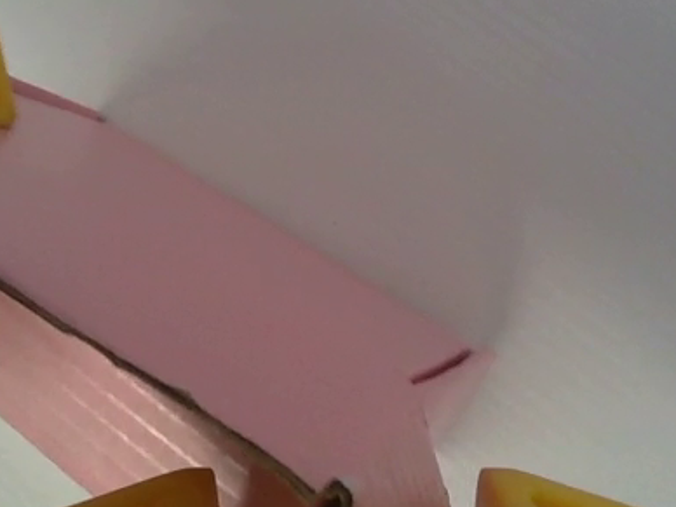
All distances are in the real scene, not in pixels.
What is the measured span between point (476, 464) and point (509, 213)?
0.234ft

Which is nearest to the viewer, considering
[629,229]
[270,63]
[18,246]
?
[18,246]

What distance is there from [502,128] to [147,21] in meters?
0.120

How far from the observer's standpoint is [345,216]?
0.667 feet

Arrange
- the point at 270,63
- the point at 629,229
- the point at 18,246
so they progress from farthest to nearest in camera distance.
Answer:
the point at 270,63, the point at 629,229, the point at 18,246

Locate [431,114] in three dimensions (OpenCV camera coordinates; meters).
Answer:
(0.027, -0.041, 0.198)

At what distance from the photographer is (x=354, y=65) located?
20.4 cm

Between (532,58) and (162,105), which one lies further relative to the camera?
(162,105)

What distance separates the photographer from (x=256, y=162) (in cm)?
21.0

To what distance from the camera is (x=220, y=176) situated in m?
0.213

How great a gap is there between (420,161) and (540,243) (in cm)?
4.1

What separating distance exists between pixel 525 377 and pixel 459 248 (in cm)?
4.0

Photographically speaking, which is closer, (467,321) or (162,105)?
(467,321)

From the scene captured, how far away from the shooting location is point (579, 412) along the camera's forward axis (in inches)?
7.32

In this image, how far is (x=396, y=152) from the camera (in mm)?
200

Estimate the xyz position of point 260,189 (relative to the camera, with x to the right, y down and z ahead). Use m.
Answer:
(-0.024, -0.020, 0.209)

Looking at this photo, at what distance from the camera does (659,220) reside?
182 millimetres

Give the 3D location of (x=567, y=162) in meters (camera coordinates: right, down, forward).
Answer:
(0.064, -0.025, 0.189)

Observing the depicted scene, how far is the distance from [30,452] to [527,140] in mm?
186

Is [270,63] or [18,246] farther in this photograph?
[270,63]

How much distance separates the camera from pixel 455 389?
0.605 feet

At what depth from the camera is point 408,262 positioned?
0.199 meters

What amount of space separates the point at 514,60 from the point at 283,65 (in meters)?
0.070
